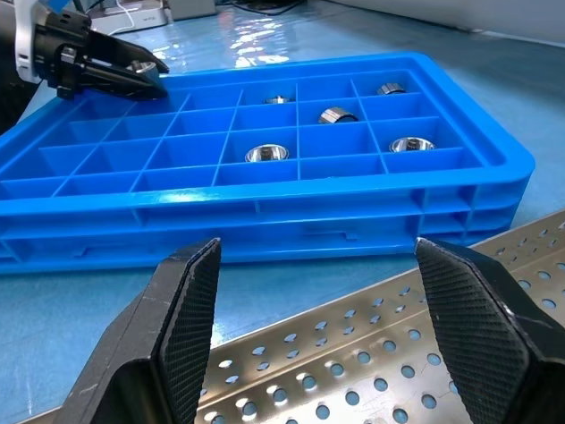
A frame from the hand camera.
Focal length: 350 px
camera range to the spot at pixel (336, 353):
0.17 m
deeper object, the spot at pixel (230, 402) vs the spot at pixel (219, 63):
the spot at pixel (219, 63)
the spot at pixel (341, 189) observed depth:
0.17 m
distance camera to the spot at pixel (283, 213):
0.18 m
